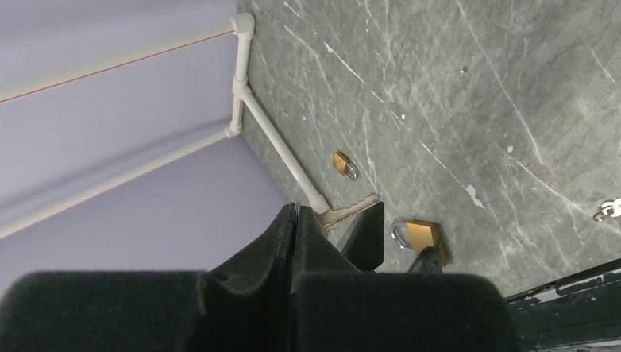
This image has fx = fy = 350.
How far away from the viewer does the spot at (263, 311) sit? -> Somewhere near 52 mm.
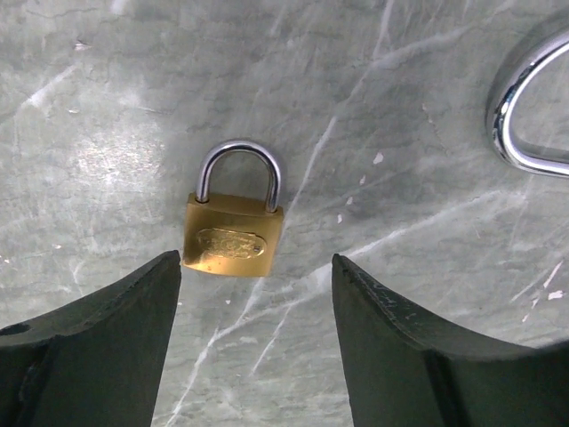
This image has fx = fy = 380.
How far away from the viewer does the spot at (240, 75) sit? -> Somewhere near 127 mm.
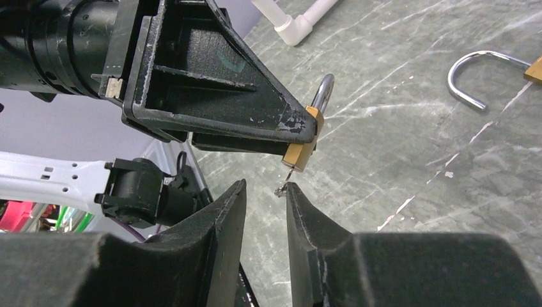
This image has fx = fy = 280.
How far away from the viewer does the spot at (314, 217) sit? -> Somewhere near 93 mm.
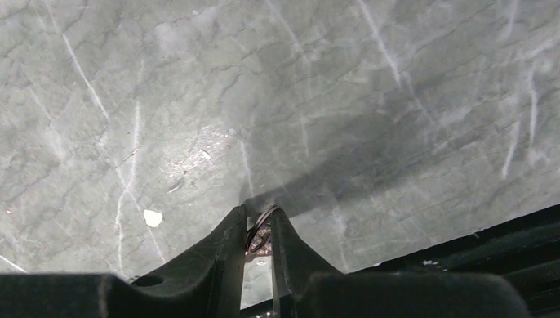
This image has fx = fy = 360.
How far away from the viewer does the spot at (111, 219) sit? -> Somewhere near 159 mm.
